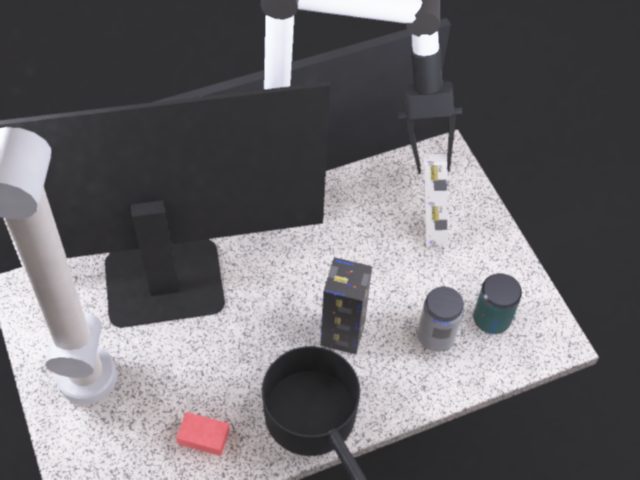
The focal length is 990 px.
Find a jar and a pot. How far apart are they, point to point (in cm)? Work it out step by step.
Jar: at (440, 318), depth ≈ 174.6 cm
Pot: at (312, 403), depth ≈ 178.5 cm
Difference in the image plane ≈ 27.5 cm
Depth difference = 178.5 − 174.6 = 3.9 cm
Total distance = √(difference in the image plane² + depth difference²) = √(27.5² + 3.9²) = 27.8 cm
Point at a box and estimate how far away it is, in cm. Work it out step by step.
Location: (345, 305)
Edges: (322, 303), (366, 308)
Apparent size = √((366 − 322)² + (308 − 303)²) = 44 px
Real size ≈ 7.6 cm
Depth = focal length × real size / apparent size = 990 × 7.6 / 44 = 171.0 cm
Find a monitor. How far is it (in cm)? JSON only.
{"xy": [179, 189], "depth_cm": 166.8}
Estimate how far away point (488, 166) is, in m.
3.241
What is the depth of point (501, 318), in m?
1.817
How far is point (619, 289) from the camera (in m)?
2.999
